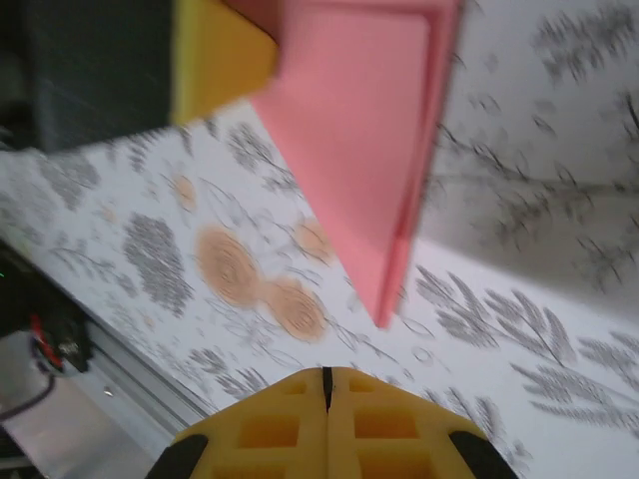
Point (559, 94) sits 9.0 centimetres from the camera.
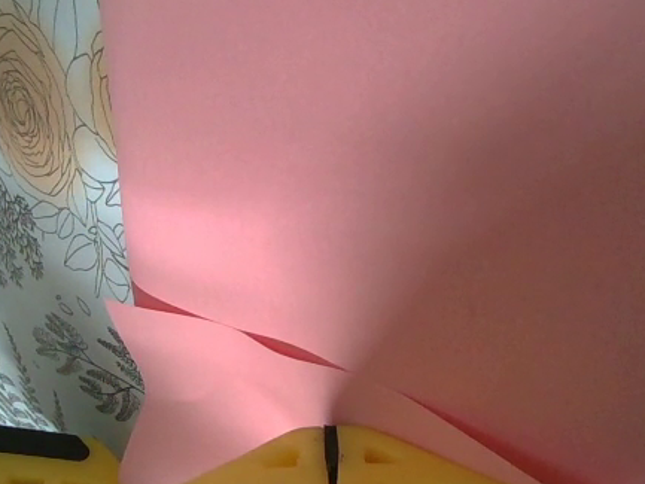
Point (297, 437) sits 8.6 centimetres from the camera.
